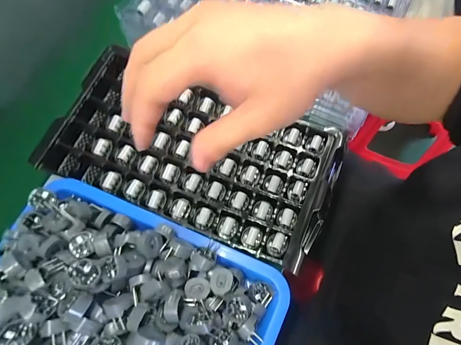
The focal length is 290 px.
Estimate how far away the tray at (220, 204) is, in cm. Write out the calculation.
Edges: (53, 120), (321, 231)
True size: about 38.4 cm
Size in pixels = sqrt((321 - 53)^2 + (231 - 120)^2) = 290 px
Depth = focal length * true size / size in pixels = 290 * 38.4 / 290 = 38.4 cm
